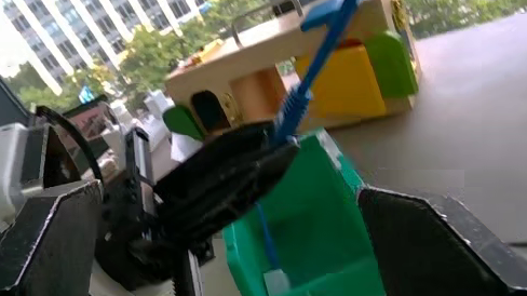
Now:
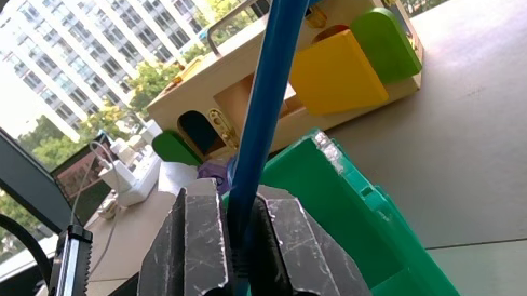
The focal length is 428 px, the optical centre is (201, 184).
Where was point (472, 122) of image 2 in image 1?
[452, 145]
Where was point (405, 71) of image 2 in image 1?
[403, 91]
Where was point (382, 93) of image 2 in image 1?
[381, 106]
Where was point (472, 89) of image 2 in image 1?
[457, 116]
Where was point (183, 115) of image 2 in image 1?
[197, 93]
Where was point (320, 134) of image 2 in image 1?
[324, 133]
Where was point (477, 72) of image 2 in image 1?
[463, 102]
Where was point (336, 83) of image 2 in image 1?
[344, 91]
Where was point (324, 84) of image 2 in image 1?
[333, 90]
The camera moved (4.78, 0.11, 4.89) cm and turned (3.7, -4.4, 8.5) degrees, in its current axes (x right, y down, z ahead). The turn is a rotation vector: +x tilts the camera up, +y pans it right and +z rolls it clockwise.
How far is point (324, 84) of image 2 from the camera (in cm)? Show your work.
In image 1: (333, 90)
Lens distortion: small
Without the rotation = (333, 90) rotated by (-3.7, 4.4, -8.5) degrees = (354, 95)
Parallax in x = 354 - 324 = 30 px
Pixels from centre = 354 - 201 = 153 px
Depth = (focal length × move right - pixels from centre × move ahead) / parallax = (428 × 4.78 - 153 × 4.89) / 30 = (2045.84 - 748.17) / 30 = 1297.67 / 30 = 43.3 cm
